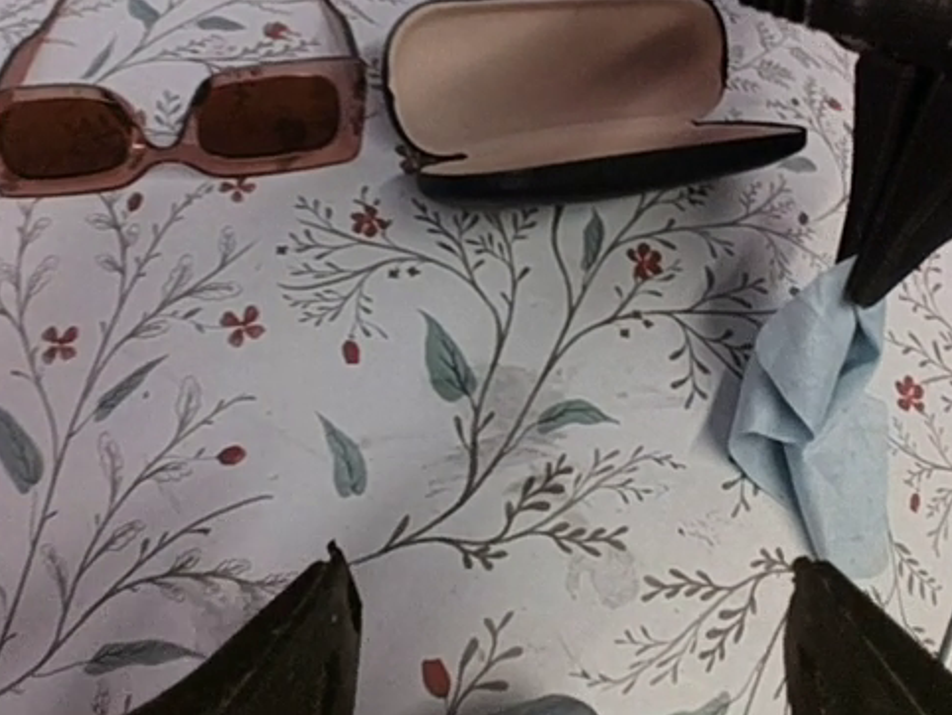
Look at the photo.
In this wrist-cam shot, is the light-blue cloth at (808, 437) right of the fingers?
Yep

How far in front of the end effector tip, along its axis, is the light-blue cloth at (808, 437) (millimeters)? No need to be exact.
107 millimeters

